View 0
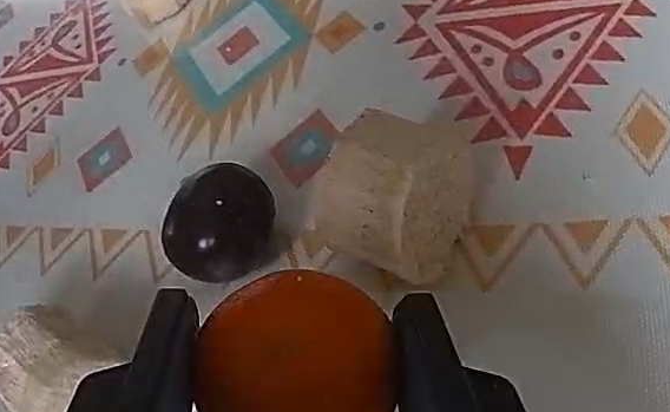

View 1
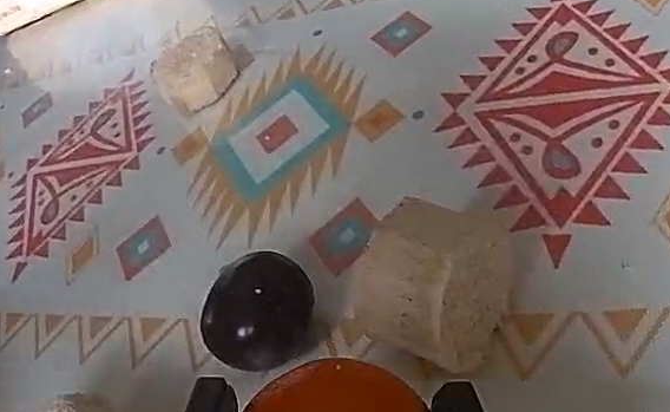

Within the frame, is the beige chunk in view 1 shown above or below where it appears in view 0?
below

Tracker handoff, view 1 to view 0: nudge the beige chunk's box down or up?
up

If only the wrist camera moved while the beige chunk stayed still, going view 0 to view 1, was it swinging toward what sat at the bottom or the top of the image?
the top

